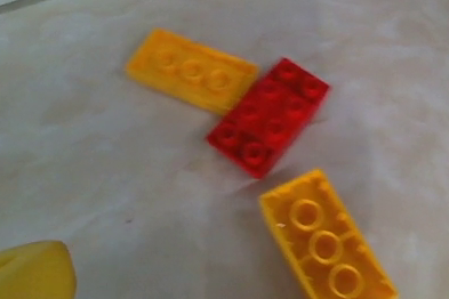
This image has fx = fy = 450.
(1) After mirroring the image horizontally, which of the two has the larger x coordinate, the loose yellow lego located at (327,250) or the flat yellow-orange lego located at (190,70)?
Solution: The flat yellow-orange lego
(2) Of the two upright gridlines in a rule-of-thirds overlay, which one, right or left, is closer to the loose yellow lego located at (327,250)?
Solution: Right
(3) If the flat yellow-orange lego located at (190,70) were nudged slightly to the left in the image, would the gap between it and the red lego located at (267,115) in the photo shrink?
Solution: No
